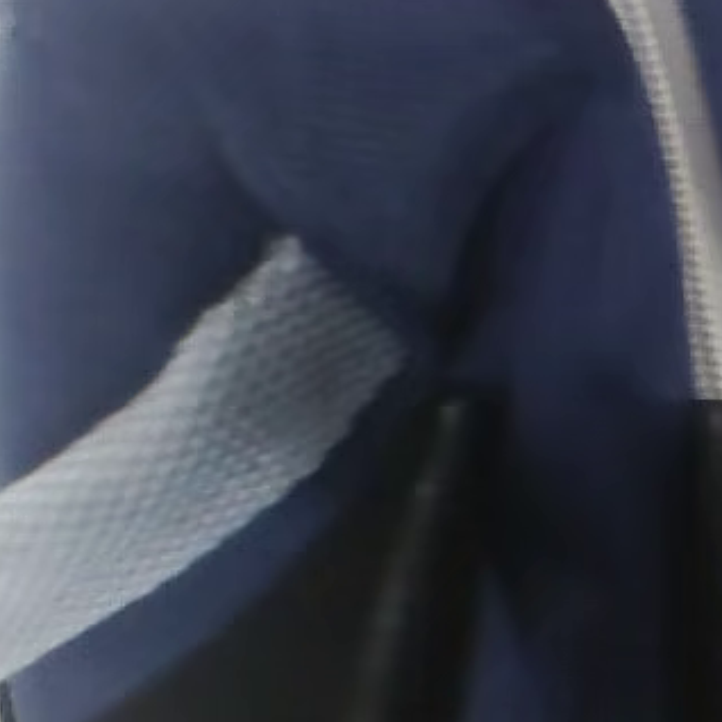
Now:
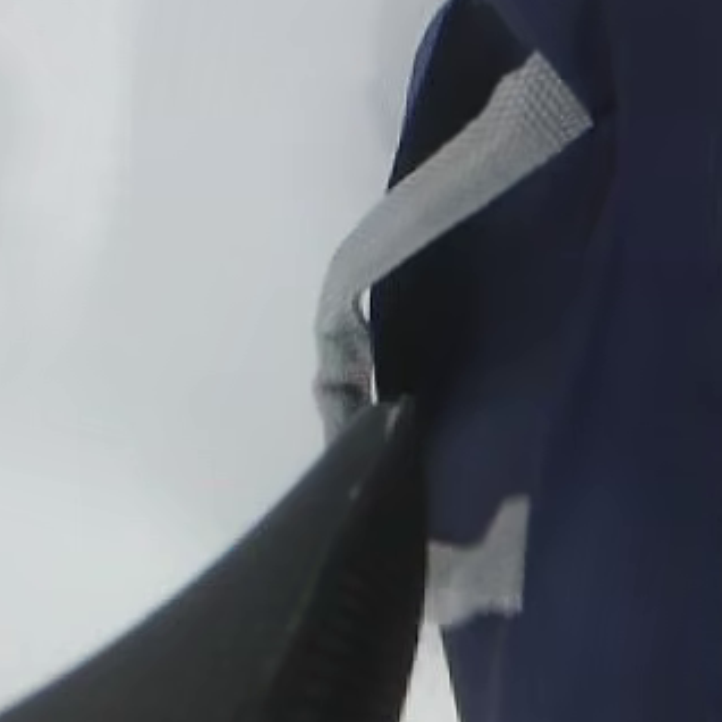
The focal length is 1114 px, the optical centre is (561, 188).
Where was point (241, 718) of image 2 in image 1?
on the gripper
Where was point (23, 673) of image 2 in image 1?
out of view
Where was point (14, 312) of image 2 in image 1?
out of view
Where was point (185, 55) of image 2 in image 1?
out of view
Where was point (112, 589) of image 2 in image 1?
out of view
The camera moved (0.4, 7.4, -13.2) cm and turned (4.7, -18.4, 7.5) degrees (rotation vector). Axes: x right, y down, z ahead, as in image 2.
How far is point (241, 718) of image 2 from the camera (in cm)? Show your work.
In image 1: it moves with the camera, so can't triangulate
Estimated depth ≈ 6.5 cm
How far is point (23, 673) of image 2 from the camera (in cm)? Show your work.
In image 1: out of view, so can't triangulate
Estimated depth ≈ 41.9 cm
